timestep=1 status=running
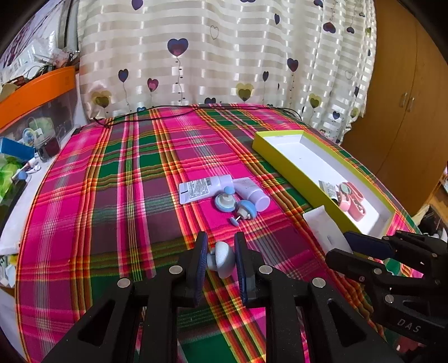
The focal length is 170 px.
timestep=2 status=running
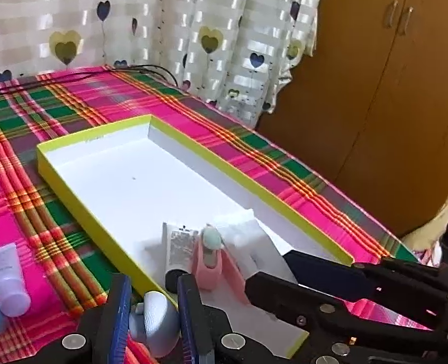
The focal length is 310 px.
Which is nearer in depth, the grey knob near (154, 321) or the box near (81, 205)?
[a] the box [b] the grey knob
b
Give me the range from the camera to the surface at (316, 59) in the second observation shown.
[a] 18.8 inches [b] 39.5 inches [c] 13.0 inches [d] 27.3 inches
b
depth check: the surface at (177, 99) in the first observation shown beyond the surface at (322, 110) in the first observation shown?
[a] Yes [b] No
b
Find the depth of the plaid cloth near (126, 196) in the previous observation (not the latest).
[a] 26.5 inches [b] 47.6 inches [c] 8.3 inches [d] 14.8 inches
c
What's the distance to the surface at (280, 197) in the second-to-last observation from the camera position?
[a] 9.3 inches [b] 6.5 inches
a
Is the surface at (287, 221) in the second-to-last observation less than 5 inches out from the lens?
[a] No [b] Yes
a
